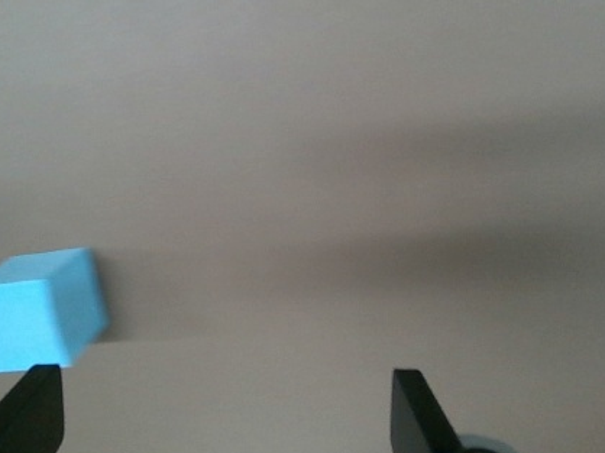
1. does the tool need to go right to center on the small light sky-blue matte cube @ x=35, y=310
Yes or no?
No.
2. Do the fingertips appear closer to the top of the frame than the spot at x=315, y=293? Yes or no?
No.
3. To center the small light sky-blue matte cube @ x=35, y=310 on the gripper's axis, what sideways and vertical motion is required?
136 millimeters to the left, then 48 millimeters down.
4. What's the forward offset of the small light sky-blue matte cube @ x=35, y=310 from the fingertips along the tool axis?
Around 190 millimeters.
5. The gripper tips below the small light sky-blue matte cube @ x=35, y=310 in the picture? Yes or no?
Yes.
